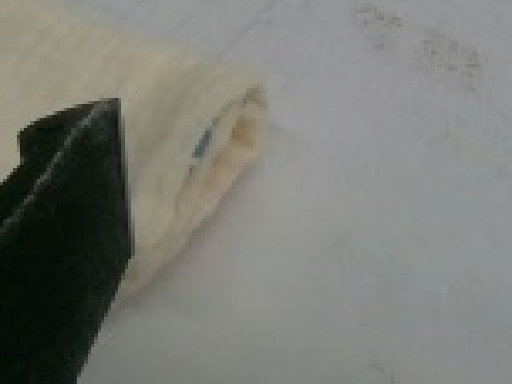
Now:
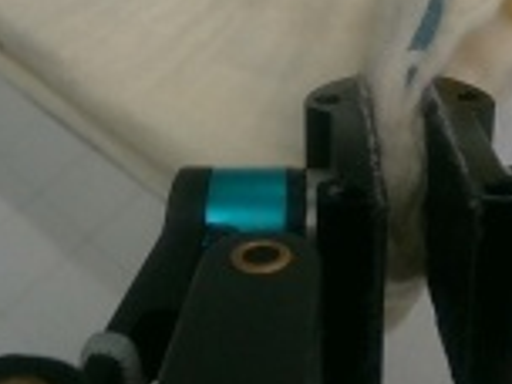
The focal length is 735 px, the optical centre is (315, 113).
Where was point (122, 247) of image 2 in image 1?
out of view
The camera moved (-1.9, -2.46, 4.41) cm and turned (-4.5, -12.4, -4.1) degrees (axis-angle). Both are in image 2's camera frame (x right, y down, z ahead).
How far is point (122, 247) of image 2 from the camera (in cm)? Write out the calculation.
Same point in image 1: out of view, so can't triangulate
Depth by eye ≈ 16.5 cm
